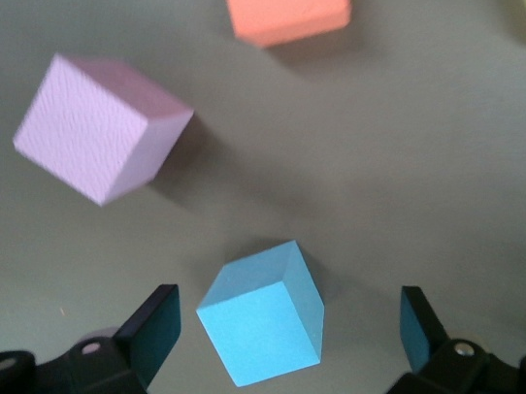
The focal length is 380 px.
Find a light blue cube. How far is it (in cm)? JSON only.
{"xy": [263, 313], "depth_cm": 22.6}
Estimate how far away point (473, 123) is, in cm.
25.3
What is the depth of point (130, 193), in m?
0.282
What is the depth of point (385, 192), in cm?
26.8
